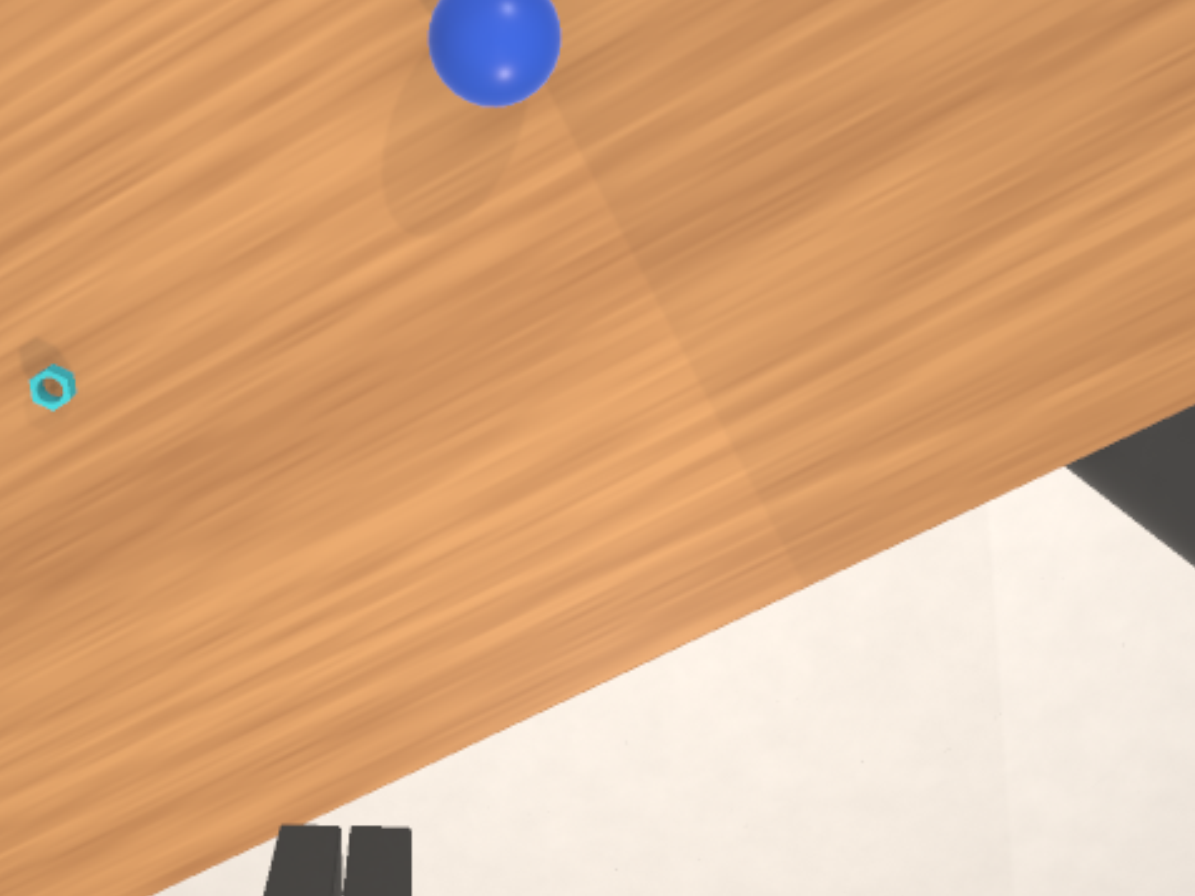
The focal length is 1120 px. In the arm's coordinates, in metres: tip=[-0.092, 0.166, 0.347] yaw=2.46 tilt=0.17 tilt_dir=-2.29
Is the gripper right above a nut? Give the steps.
Nut: pixel (48, 397)
Going straight down, the gripper lands at: (421, 266)
Gap right in the picture ~ -0.126 m
Gap up in the picture ~ -0.048 m
Picture right, in the arm's axes = (cos(yaw), sin(yaw)) = (cos(2.46), sin(2.46)) = (-0.777, 0.630)
Picture up, in the arm's axes = (-sin(yaw), cos(yaw)) = (-0.630, -0.777)
Move = gap right * picture right + gap up * picture up = -0.126 * (-0.777, 0.630) + (-0.048) * (-0.630, -0.777) = (0.128, -0.042) m
Target = tip + move = (-0.092, 0.166) + (0.128, -0.042) = (0.036, 0.124) m
Distance to move = sqrt(0.128**2 + (-0.042)**2) = 0.135 m
Lined up (within 0.02 m)? 0.135 >= 0.02, so no
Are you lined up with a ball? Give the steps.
Ball: pixel (495, 38)
Going straight down, the gripper lands at: (421, 266)
Gap right in the picture ~ 0.021 m
Gap up in the picture ~ 0.075 m
Picture right, in the arm's axes = (cos(yaw), sin(yaw)) = (cos(2.46), sin(2.46)) = (-0.777, 0.630)
Picture up, in the arm's axes = (-sin(yaw), cos(yaw)) = (-0.630, -0.777)
Move = gap right * picture right + gap up * picture up = 0.021 * (-0.777, 0.630) + 0.075 * (-0.630, -0.777) = (-0.064, -0.045) m
Target = tip + move = (-0.092, 0.166) + (-0.064, -0.045) = (-0.156, 0.121) m
Distance to move = sqrt((-0.064)**2 + (-0.045)**2) = 0.078 m
Lined up (within 0.02 m)? 0.078 >= 0.02, so no
